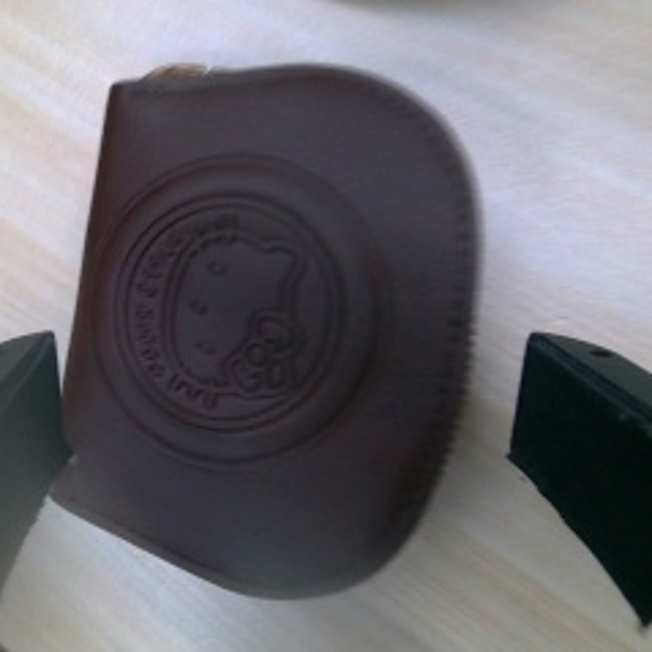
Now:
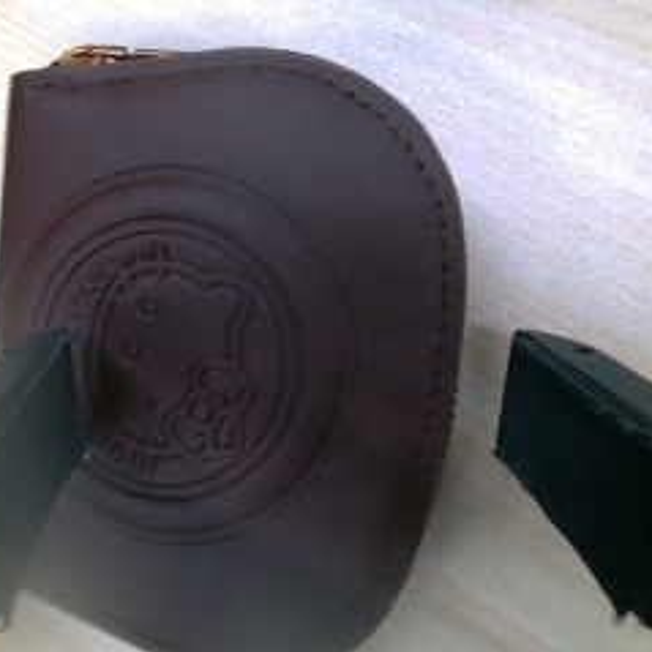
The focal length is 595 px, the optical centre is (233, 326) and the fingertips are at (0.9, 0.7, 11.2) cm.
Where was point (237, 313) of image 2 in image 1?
[291, 273]
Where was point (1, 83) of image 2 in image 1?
[92, 96]
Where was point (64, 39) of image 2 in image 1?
[148, 62]
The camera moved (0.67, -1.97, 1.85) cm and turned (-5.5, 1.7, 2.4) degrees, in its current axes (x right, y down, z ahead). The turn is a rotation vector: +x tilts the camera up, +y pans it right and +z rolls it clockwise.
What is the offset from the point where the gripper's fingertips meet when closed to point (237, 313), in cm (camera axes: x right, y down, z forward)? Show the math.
Same point in image 1: (291, 273)
Lens distortion: small
Without the rotation = (291, 273) rotated by (5.5, -1.7, -2.4) degrees = (270, 213)
Disparity in y = 213 − 313 = -100 px
Pixels from centre = 213 − 326 = -113 px
Depth = (focal length × move down − pixels from centre × move ahead) ÷ disparity = (595 × (-1.97) − (-113) × 1.85) ÷ (-100) = (-1172.15 − (-209.05)) ÷ (-100) = -963.1 ÷ (-100) = 9.6 cm
Right of the camera = (x − centre x) × depth ÷ focal length = (237 − 233) × 9.6 ÷ 595 = 0.1 cm
Down from the camera = (y − centre y) × depth ÷ focal length = (313 − 326) × 9.6 ÷ 595 = -0.2 cm
From the fingertips = (right, down, depth) − fingertips = (0.1, -0.2, 9.6) − (0.9, 0.7, 11.2) = (-0.8, -0.9, -1.6) cm
Between the fingers? maybe
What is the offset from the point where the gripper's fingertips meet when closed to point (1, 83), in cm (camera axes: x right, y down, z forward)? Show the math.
Same point in image 1: (92, 96)
Lens distortion: small
Without the rotation = (92, 96) rotated by (5.5, -1.7, -2.4) degrees = (55, 32)
Disparity in x = 55 − 1 = 54 px
Pixels from centre = 55 − 233 = -178 px
Depth = (focal length × move right − pixels from centre × move ahead) ÷ disparity = (595 × 0.67 − (-178) × 1.85) ÷ 54 = (398.65 − (-329.3)) ÷ 54 = 727.95 ÷ 54 = 13.5 cm
Right of the camera = (x − centre x) × depth ÷ focal length = (1 − 233) × 13.5 ÷ 595 = -5.3 cm
Down from the camera = (y − centre y) × depth ÷ focal length = (83 − 326) × 13.5 ÷ 595 = -5.5 cm
From the fingertips = (right, down, depth) − fingertips = (-5.3, -5.5, 13.5) − (0.9, 0.7, 11.2) = (-6.2, -6.2, 2.3) cm
Between the fingers? no
